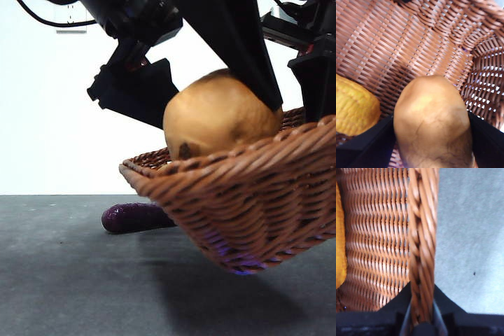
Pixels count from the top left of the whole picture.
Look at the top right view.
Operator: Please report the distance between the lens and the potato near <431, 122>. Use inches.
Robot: Looks like 3.8 inches.
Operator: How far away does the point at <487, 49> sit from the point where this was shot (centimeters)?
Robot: It's roughly 21.5 centimeters from the lens.
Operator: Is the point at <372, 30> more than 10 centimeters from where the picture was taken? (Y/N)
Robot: Y
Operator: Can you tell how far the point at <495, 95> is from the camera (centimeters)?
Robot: About 19.2 centimeters from the camera.
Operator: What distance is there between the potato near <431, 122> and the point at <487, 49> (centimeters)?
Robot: Roughly 16.4 centimeters in a straight line.
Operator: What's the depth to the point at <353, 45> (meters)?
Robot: It's 0.193 meters away.
